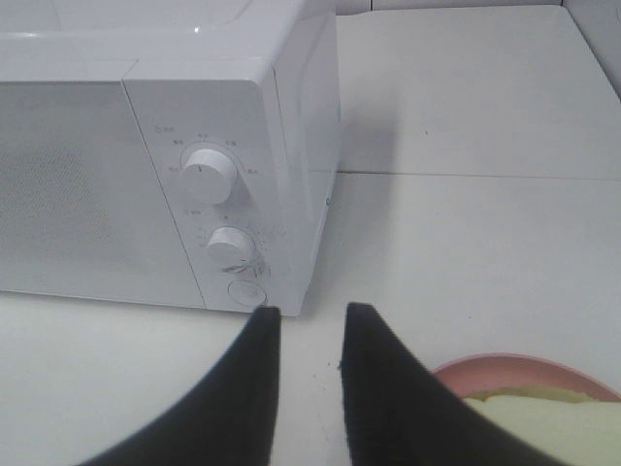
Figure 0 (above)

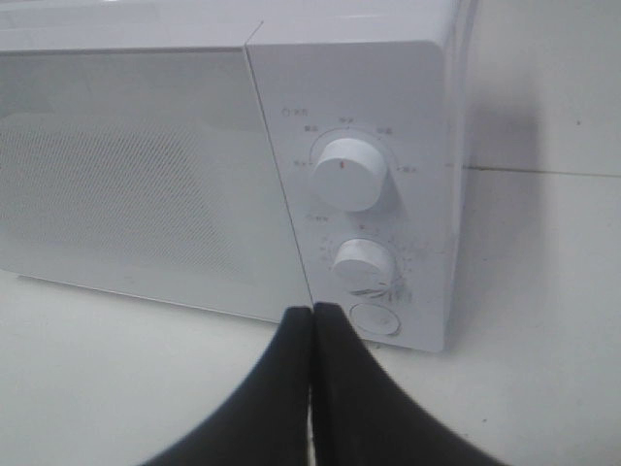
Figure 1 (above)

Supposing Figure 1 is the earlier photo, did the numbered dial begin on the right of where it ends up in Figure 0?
Yes
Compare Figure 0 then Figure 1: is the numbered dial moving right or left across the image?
Right
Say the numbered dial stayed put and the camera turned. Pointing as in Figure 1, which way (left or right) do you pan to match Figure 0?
Right
